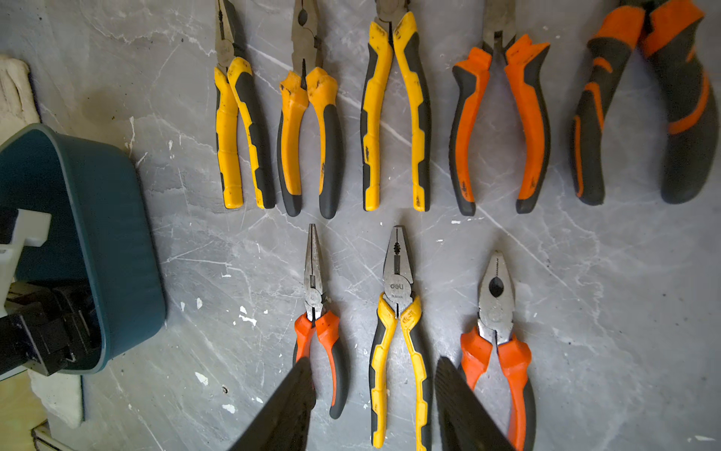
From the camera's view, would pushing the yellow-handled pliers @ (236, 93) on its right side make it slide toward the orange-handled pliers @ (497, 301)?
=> No.
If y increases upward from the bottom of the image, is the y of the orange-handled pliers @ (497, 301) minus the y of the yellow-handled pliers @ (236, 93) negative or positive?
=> Negative.
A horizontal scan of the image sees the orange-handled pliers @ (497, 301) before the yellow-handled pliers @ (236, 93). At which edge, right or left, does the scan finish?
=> Left.
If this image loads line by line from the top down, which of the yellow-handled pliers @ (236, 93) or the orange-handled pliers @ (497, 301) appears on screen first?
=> The yellow-handled pliers.
